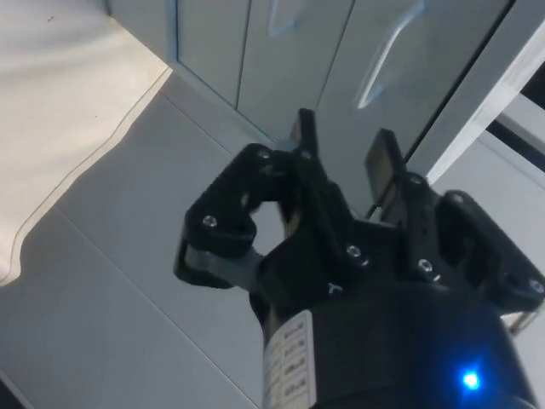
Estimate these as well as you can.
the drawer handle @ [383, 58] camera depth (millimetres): 285
